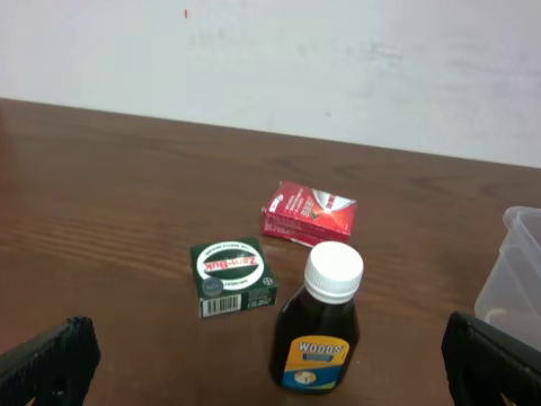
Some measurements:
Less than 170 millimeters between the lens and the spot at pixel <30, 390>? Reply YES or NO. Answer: YES
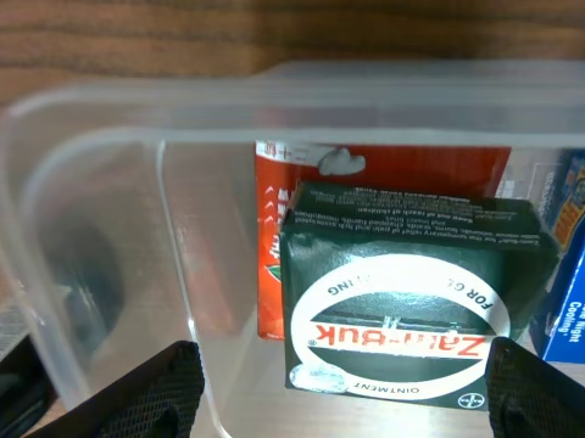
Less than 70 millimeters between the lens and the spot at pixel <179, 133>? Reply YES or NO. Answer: NO
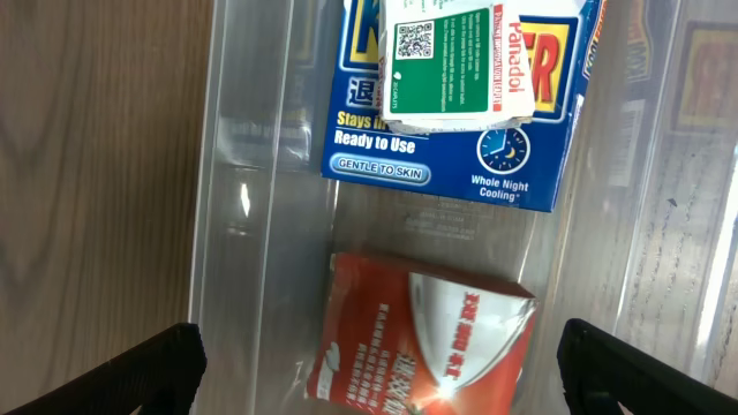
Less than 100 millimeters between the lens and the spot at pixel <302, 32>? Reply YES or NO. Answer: NO
